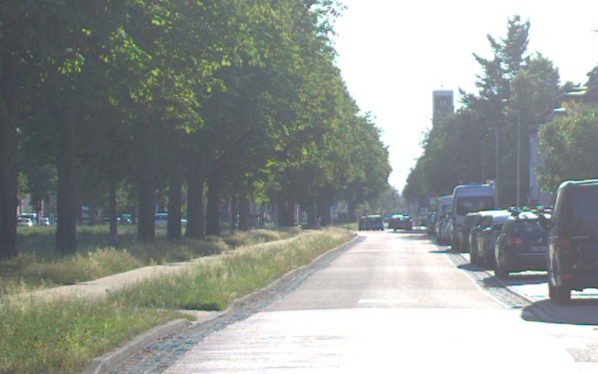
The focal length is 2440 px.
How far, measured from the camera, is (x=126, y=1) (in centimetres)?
4247

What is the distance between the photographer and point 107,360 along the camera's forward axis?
21.9 meters

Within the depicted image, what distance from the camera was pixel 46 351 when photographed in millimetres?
21336

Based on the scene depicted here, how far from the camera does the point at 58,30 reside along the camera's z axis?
143 feet

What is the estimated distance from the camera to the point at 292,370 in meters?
22.0

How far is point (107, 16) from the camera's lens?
4176 centimetres

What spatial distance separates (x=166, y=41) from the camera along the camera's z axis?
4972 centimetres

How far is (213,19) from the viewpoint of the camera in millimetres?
51667

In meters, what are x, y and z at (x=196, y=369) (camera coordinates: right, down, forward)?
(-0.93, 1.65, 22.25)

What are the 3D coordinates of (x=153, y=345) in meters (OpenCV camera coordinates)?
(-1.46, 1.58, 24.61)

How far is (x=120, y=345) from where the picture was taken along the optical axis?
23329 mm
